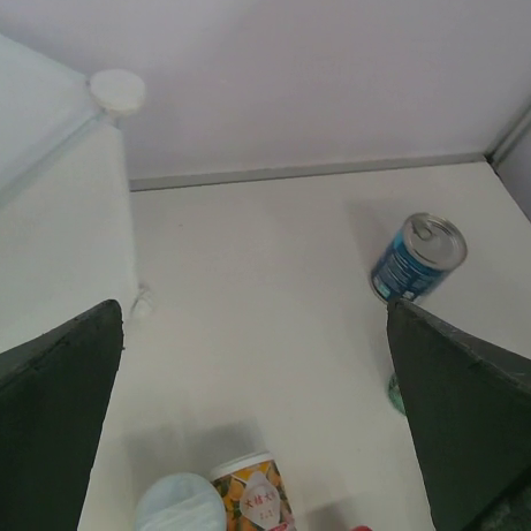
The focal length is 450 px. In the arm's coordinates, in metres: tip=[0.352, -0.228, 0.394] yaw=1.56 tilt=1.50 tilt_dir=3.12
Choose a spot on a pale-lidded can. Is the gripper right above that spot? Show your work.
Pale-lidded can: pixel (250, 487)
Going straight down, the gripper lands at: (197, 473)
Gap right in the picture ≈ 0.050 m
Gap up in the picture ≈ -0.007 m
Picture right, in the arm's axes = (cos(yaw), sin(yaw)) = (cos(1.56), sin(1.56)) = (0.011, 1.000)
Picture up, in the arm's axes = (-sin(yaw), cos(yaw)) = (-1.000, 0.011)
Move = gap right × picture right + gap up × picture up = 0.050 × (0.011, 1.000) + (-0.007) × (-1.000, 0.011) = (0.008, 0.050) m
Goal = tip + move = (0.352, -0.228) + (0.008, 0.050) = (0.360, -0.178) m
Length of the move = √(0.008² + 0.050²) = 0.051 m
Lined up (within 0.02 m)? 0.051 ≥ 0.02, so no
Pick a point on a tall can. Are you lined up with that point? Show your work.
Tall can: pixel (426, 249)
Going straight down, the gripper lands at: (197, 473)
Gap right in the picture ≈ 0.259 m
Gap up in the picture ≈ 0.252 m
Picture right, in the arm's axes = (cos(yaw), sin(yaw)) = (cos(1.56), sin(1.56)) = (0.011, 1.000)
Picture up, in the arm's axes = (-sin(yaw), cos(yaw)) = (-1.000, 0.011)
Move = gap right × picture right + gap up × picture up = 0.259 × (0.011, 1.000) + 0.252 × (-1.000, 0.011) = (-0.249, 0.262) m
Goal = tip + move = (0.352, -0.228) + (-0.249, 0.262) = (0.103, 0.034) m
Length of the move = √((-0.249)² + 0.262²) = 0.361 m
Lined up (within 0.02 m)? 0.361 ≥ 0.02, so no
